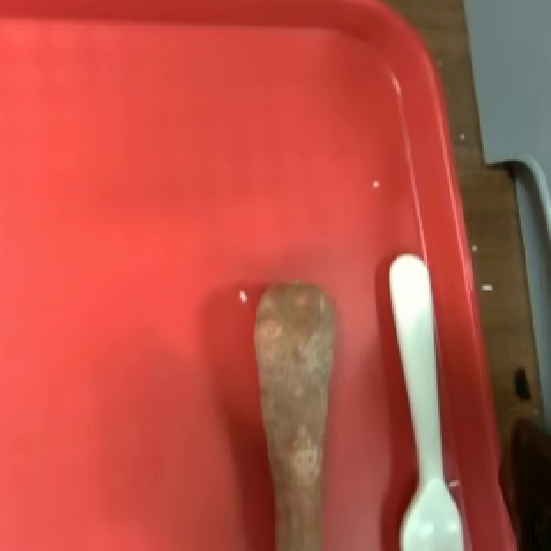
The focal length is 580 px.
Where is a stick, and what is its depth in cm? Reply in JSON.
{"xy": [295, 412], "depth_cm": 22.6}
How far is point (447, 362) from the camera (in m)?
0.275
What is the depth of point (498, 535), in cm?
26.5
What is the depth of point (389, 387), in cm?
26.7
